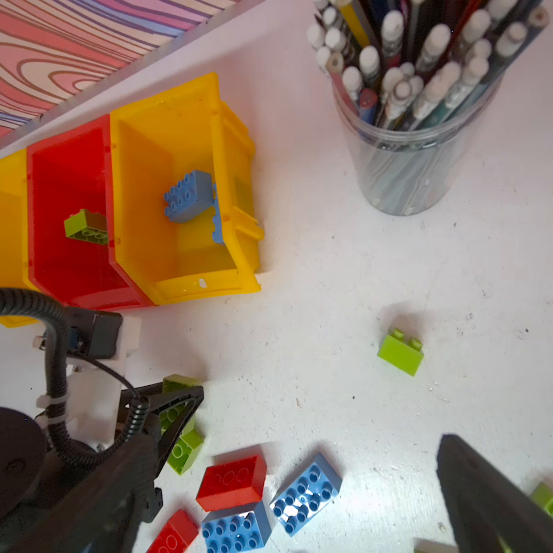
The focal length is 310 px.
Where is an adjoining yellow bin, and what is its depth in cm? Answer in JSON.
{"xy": [178, 133], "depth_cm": 32.9}
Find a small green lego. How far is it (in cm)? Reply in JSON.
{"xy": [399, 352], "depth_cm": 25.1}
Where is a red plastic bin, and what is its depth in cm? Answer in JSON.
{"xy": [73, 273], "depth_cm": 36.7}
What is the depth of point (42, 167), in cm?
35.0
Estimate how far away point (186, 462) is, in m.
0.32
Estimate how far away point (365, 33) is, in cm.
13.1
